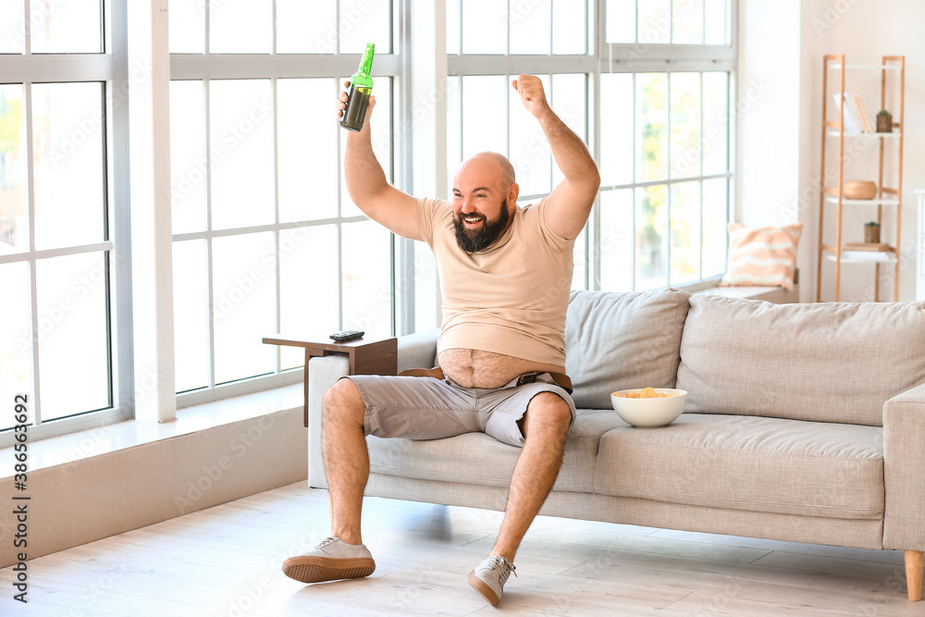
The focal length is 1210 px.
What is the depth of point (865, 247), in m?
7.14
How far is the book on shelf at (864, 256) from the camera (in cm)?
710.5
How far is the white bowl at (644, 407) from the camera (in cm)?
340.8
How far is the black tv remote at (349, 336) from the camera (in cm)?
375.0
